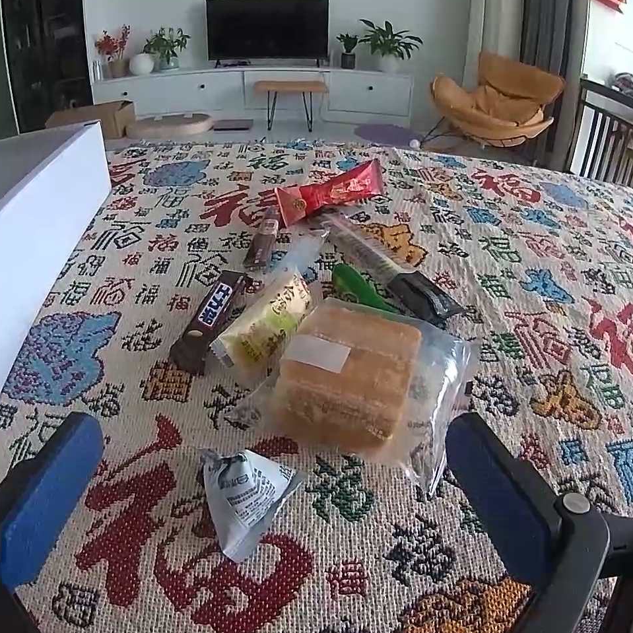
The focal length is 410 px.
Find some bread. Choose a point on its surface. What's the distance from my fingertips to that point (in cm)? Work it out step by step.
Where the fingertips would meet: pixel (271, 404), depth ~ 13.1 cm
Bread: pixel (352, 408), depth ~ 18.4 cm
Forward = object depth - fingertip depth = 18.4 - 13.1 = 5.3 cm
Right of the fingertips ~ 3.8 cm
Down from the fingertips ~ 1.7 cm
Straight-line distance = sqrt(forward**2 + right**2 + down**2) = sqrt(5.3**2 + 3.8**2 + 1.7**2) = 6.7 cm
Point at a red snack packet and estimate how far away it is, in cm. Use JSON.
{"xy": [363, 182], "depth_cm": 41.4}
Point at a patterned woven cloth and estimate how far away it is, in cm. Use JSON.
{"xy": [373, 587], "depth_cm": 14.9}
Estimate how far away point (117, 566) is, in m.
0.155
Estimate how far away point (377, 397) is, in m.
0.186
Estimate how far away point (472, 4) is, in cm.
195.6
